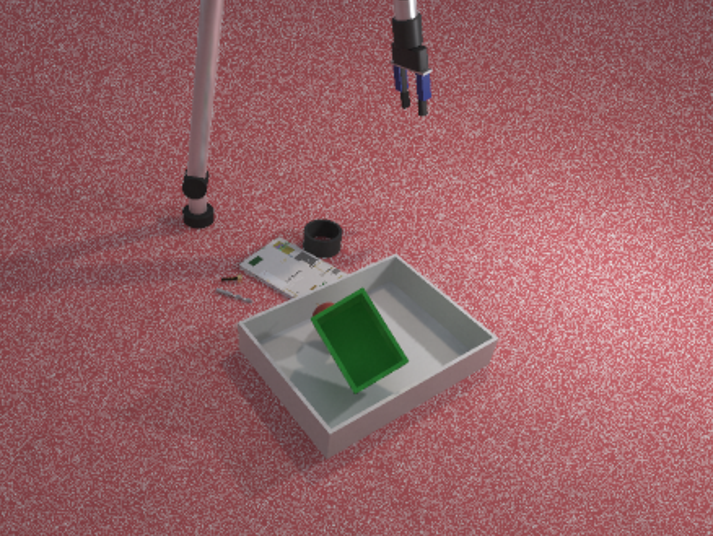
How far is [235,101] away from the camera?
6.635 feet

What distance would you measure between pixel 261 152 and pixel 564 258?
87.4 centimetres

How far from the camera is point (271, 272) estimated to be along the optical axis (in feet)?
4.517

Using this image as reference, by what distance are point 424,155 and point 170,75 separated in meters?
0.959

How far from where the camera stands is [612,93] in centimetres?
230.1

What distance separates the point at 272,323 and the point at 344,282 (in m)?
0.180

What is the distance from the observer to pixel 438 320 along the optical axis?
1.318 m

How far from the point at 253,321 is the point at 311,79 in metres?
1.285

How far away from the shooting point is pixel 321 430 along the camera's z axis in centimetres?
101.5

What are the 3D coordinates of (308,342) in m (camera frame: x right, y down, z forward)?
(-0.097, 0.152, 1.237)

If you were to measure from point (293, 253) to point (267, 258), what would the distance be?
0.064 meters

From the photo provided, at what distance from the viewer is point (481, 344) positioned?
1237mm

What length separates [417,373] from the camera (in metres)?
1.206

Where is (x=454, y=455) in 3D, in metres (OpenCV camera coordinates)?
(0.170, 0.325, 1.077)

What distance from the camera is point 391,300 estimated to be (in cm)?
135.8

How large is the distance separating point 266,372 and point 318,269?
1.120 ft

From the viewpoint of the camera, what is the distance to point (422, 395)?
1.133 metres

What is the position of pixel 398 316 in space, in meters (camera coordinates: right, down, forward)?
(0.087, 0.105, 1.321)
